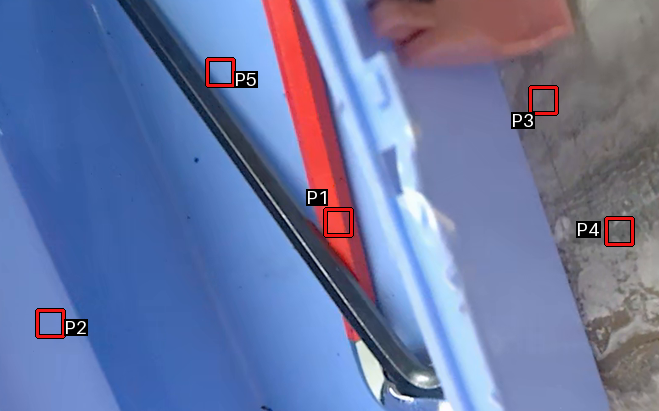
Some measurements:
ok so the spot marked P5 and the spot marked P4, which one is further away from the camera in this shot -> the spot marked P5
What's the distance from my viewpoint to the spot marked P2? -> about 5.5 inches
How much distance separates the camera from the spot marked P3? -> about 5.6 inches
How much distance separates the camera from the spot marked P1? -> about 6.9 inches
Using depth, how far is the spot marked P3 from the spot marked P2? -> about 4.9 inches
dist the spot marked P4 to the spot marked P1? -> about 3.2 inches
